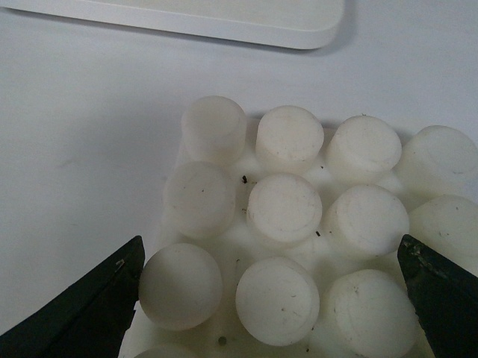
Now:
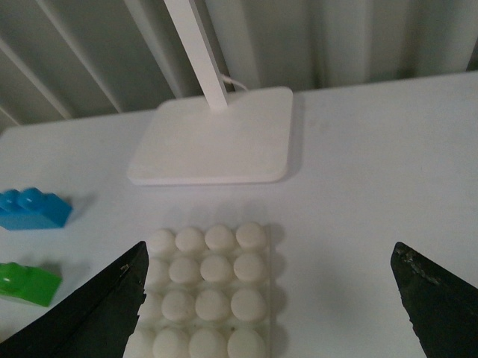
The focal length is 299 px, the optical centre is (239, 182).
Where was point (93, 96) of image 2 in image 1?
out of view
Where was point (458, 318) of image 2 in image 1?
on the gripper
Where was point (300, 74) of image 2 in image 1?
out of view
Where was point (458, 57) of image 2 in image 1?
out of view
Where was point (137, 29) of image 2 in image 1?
out of view
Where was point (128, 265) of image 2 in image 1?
on the gripper
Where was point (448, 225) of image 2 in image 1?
out of view
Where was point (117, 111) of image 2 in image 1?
out of view
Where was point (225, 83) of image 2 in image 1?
out of view
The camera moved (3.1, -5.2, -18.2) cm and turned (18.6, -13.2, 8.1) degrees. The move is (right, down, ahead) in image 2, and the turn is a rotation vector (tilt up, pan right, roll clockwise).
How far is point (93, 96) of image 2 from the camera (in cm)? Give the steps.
In image 1: out of view, so can't triangulate
Depth ≈ 58.9 cm
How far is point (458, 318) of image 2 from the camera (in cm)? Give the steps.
In image 1: it moves with the camera, so can't triangulate
Depth ≈ 7.2 cm
